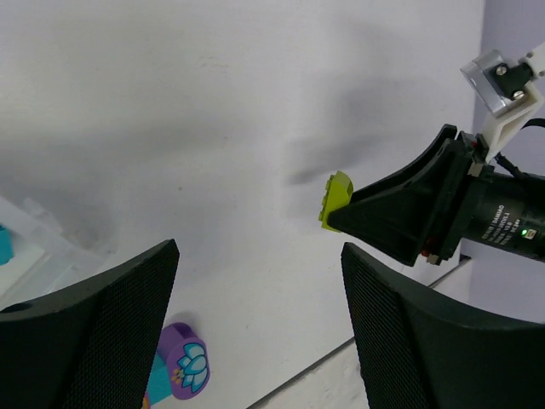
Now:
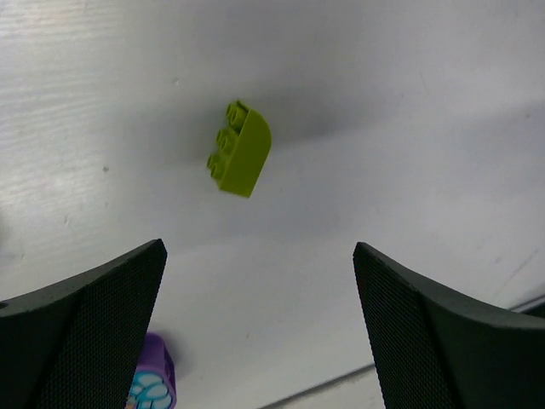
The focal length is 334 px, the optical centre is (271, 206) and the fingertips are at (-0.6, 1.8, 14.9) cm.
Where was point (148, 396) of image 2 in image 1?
[192, 370]
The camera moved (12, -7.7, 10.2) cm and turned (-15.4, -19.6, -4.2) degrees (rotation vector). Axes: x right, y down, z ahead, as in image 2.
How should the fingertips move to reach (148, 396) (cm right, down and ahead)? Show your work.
Match in image 1: (192, 370)
Lens distortion: small
With the camera's turn undone = (192, 370) rotated by (15.4, 19.6, 4.2) degrees = (303, 265)
Disparity in x = 303 - 148 = 155 px
Pixels from centre = 303 - 271 = 32 px
Depth = (focal length × move right - pixels from centre × move ahead) / disparity = (334 × 12 - 32 × 10.2) / 155 = (4008 - 326.4) / 155 = 3681.6 / 155 = 23.8 cm
Right of the camera ≈ -8.8 cm
Down from the camera ≈ 13.8 cm
Offset = (right, down, depth) - fingertips = (-8.8, 13.8, 23.8) - (-0.6, 1.8, 14.9) = (-8.2, 12.0, 8.9) cm
If I closed now, would that point be between the fingertips? no
